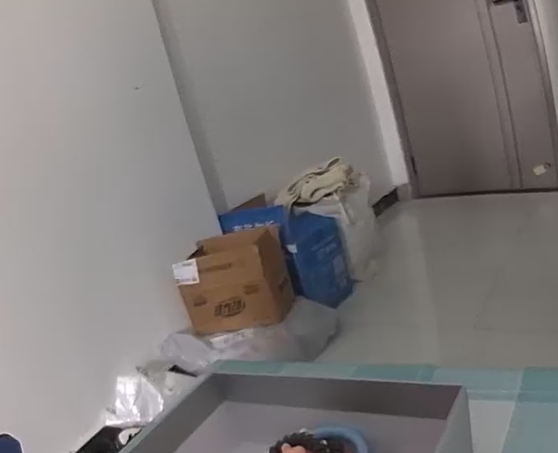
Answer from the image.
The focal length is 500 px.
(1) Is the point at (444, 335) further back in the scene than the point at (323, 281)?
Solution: nope
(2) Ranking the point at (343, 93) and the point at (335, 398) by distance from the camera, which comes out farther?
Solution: point at (343, 93)
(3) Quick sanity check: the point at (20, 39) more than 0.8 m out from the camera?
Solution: yep
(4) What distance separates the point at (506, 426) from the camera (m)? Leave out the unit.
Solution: 0.27
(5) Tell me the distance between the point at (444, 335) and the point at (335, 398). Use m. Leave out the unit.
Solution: 1.03
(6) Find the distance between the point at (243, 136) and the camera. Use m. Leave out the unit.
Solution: 1.74
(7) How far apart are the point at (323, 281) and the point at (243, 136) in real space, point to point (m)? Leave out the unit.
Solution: 0.60
